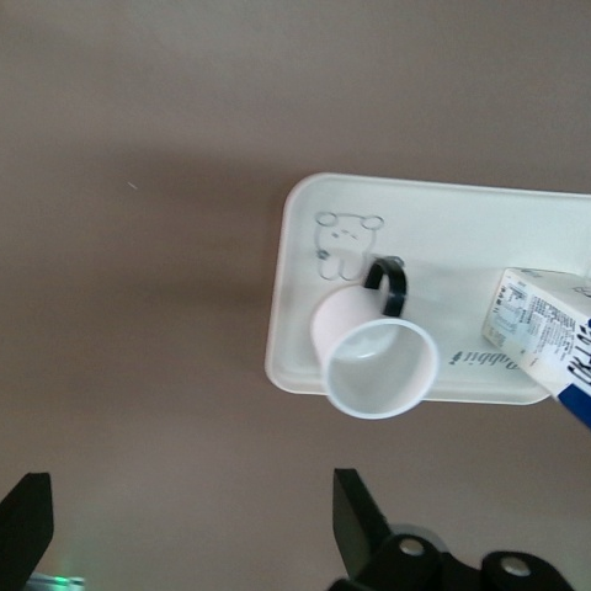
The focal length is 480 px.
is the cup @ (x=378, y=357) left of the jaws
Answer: no
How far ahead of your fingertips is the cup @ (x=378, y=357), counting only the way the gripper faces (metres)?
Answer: I'd say 0.312 m.
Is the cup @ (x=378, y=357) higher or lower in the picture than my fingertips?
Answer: In the picture, the cup @ (x=378, y=357) appears higher than the fingertips.
